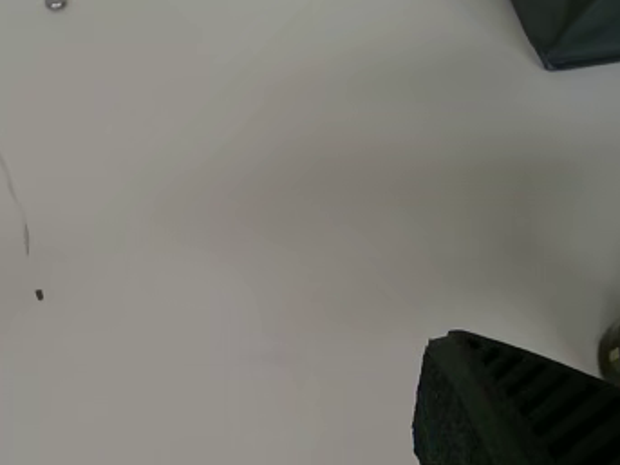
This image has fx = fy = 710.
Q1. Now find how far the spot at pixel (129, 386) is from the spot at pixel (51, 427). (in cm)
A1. 4.5

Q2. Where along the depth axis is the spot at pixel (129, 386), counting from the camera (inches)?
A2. 14.2

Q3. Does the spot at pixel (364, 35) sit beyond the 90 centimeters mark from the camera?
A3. Nope

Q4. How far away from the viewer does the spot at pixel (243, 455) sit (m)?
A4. 0.358

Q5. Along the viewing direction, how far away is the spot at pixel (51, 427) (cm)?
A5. 34.3

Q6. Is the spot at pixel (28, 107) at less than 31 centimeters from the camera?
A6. Nope

